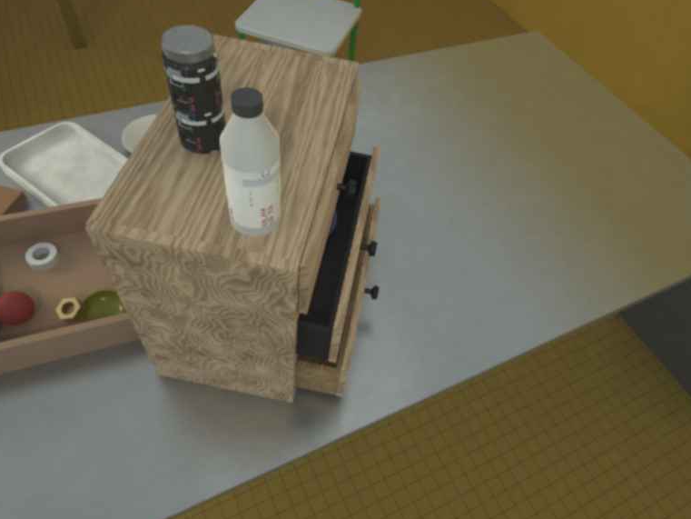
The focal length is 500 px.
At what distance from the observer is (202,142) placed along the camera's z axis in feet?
2.118

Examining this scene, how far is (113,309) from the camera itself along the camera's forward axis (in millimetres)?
959

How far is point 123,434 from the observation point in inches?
32.71

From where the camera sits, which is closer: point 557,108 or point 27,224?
point 27,224

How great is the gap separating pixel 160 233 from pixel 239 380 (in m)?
0.358

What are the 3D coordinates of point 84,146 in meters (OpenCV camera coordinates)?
(-0.622, -0.269, 1.214)

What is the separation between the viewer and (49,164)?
116.8 centimetres

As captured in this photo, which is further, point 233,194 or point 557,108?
point 557,108

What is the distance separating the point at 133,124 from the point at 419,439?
1.222m

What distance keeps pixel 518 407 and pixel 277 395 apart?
3.599 ft

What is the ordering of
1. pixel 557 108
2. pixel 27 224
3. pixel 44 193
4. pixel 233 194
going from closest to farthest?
pixel 233 194 < pixel 27 224 < pixel 44 193 < pixel 557 108

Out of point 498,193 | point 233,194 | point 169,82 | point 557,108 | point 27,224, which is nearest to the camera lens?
point 233,194

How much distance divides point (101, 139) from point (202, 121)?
75.7 cm

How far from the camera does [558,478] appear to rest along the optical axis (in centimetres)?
155.4

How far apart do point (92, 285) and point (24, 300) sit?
119mm

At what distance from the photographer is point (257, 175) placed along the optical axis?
0.519 metres

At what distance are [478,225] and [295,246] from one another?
2.308ft

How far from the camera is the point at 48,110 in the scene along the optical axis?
7.670 ft

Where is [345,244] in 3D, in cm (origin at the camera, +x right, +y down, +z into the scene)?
(0.0, -2.8, 92.7)

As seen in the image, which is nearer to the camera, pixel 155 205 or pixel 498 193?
pixel 155 205

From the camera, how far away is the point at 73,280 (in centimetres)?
99.3

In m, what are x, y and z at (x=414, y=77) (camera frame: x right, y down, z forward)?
(0.208, -0.548, 1.524)

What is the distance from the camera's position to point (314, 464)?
4.964 feet
